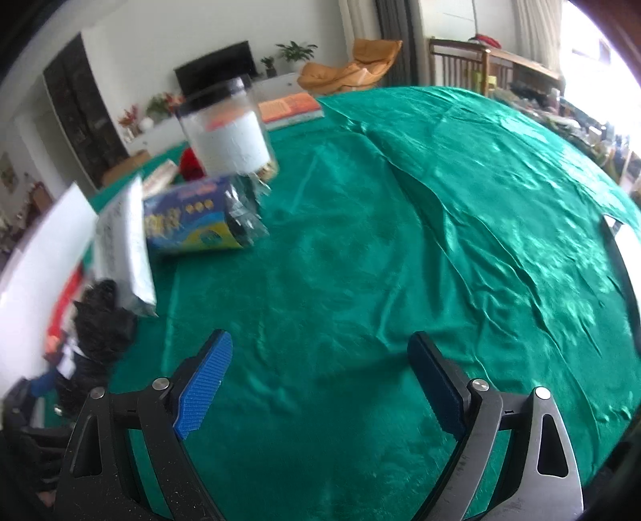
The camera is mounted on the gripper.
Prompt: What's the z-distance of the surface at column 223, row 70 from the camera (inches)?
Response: 75 in

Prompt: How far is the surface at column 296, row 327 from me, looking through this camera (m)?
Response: 0.14 m

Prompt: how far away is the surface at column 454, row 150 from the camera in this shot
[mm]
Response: 240 mm

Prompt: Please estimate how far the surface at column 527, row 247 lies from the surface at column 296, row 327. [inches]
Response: 7 in

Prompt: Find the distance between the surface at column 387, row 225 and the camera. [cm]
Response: 18 cm

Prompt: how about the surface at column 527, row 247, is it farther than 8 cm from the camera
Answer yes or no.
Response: yes

